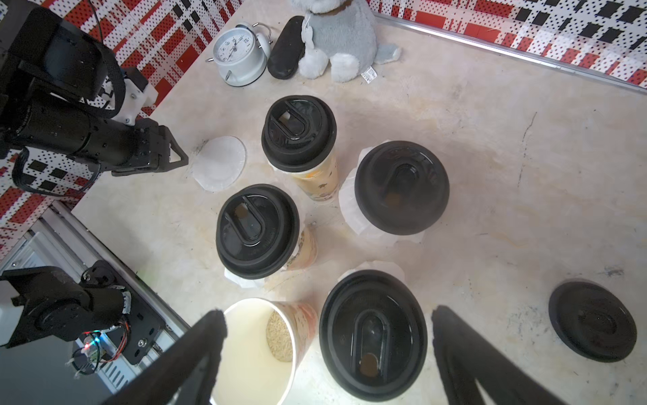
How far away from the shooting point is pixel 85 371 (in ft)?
1.251

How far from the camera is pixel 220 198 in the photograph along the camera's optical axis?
1.482ft

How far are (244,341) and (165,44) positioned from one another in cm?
67.2

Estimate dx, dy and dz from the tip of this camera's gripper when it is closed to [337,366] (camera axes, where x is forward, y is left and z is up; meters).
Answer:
(0.080, -0.009, -0.069)

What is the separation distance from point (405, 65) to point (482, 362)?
53.7cm

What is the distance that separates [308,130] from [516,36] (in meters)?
0.532

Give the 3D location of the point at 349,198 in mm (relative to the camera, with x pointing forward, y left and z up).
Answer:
(232, -24, 0)

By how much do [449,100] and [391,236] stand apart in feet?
1.171

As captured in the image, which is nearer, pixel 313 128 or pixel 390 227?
pixel 390 227

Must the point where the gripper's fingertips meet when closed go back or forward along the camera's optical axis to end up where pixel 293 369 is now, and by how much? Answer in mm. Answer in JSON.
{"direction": "forward", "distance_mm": 90}

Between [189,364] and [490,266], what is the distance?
40.5 centimetres

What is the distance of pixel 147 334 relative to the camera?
0.379 m

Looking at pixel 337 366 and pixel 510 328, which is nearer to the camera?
pixel 337 366

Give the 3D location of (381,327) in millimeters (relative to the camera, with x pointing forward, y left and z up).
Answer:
(181, -45, -96)

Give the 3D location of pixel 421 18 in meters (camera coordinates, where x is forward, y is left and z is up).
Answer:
(0.540, -0.229, 0.402)

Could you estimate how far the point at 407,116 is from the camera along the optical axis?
17.60 inches

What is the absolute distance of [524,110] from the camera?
41.5 centimetres

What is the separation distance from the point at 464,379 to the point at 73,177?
77.2cm

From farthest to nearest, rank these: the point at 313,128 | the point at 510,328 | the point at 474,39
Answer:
1. the point at 474,39
2. the point at 510,328
3. the point at 313,128

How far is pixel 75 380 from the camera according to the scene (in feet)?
1.261

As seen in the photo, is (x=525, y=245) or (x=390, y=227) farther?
(x=525, y=245)

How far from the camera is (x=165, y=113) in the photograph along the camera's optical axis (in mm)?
549

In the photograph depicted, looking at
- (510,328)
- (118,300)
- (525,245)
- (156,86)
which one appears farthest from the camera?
(156,86)

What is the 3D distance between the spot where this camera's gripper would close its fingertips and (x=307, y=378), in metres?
0.313

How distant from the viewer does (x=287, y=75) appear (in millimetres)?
505

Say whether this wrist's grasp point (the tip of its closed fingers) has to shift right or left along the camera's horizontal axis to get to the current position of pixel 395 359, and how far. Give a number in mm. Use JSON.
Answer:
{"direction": "right", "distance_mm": 52}

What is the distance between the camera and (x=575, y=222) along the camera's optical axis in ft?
1.138
